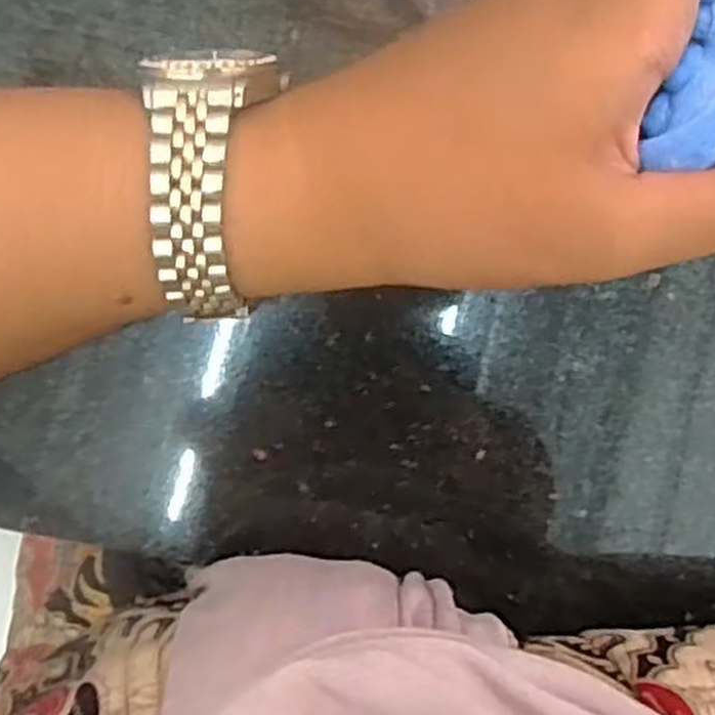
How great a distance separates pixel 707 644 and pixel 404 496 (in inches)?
3.41

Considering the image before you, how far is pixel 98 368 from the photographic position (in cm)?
23.2

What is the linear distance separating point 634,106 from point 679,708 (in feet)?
0.450

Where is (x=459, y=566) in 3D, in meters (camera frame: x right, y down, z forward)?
(0.030, 0.057, 0.241)

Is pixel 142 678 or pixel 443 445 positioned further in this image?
pixel 443 445

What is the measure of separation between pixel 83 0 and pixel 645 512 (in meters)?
0.214

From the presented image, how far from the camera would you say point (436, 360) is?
23.5cm

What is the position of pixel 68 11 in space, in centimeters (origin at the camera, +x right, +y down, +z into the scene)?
(-7.8, -9.4, 21.8)

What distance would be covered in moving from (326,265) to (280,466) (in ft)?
0.264

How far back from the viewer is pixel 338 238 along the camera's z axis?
0.168m

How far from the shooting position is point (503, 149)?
15.2cm

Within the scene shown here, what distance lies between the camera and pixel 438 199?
159 millimetres

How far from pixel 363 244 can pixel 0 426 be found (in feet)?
0.388

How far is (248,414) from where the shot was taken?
0.234 m

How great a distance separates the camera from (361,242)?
0.169 metres

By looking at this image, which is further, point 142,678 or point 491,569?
point 491,569

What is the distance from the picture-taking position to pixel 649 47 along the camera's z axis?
14.2cm

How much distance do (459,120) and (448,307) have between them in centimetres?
8.5

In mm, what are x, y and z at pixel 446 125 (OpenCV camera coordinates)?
(18, -46, 155)

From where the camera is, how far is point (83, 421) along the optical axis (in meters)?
0.233
